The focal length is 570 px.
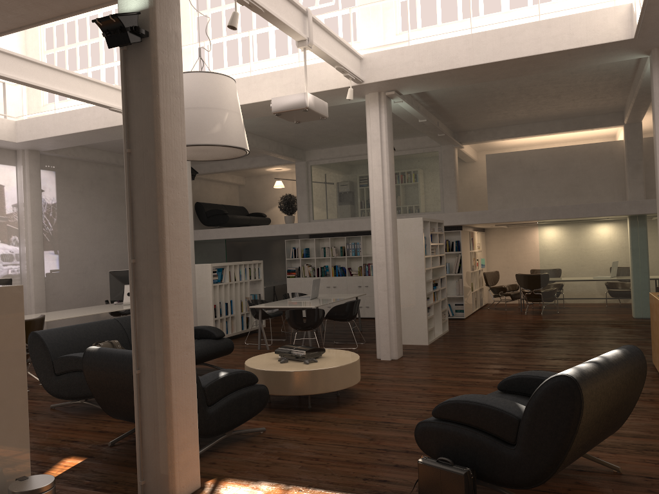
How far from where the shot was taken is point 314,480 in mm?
5184

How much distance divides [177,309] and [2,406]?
1484 millimetres

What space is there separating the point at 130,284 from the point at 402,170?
13197 mm

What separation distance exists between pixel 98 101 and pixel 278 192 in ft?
42.2

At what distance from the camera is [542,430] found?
414 centimetres

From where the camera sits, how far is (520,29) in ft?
29.3

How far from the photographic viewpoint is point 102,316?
16947mm

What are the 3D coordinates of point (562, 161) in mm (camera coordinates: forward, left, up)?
(15806, -6443, 2379)

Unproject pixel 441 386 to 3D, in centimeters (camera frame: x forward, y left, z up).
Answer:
(845, -166, -206)

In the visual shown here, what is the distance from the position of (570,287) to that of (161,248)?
1262 centimetres

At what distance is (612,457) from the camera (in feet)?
17.8

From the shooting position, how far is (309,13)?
7929 millimetres

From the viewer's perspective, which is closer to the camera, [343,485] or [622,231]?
[343,485]

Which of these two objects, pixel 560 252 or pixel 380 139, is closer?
pixel 380 139

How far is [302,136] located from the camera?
632 inches

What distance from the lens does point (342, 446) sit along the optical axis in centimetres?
605

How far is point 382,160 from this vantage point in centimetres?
1066

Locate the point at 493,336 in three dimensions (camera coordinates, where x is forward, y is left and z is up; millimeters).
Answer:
(12851, -3702, -2007)

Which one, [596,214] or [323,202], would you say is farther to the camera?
[323,202]

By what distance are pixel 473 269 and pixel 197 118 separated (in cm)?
1144

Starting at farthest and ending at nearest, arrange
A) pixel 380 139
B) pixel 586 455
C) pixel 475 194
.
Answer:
pixel 475 194 → pixel 380 139 → pixel 586 455

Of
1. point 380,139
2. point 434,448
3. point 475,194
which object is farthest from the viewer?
point 475,194

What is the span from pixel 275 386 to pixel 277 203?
16433 millimetres
